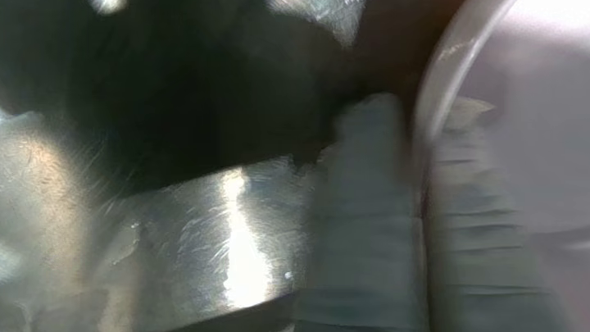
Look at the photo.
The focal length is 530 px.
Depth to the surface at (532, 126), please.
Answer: 16.0 cm.
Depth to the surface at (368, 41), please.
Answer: 14.8 cm.
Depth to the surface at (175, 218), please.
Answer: 16.1 cm.
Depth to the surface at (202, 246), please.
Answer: 16.4 cm.
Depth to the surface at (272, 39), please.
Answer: 14.5 cm.
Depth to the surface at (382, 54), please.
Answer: 14.9 cm.
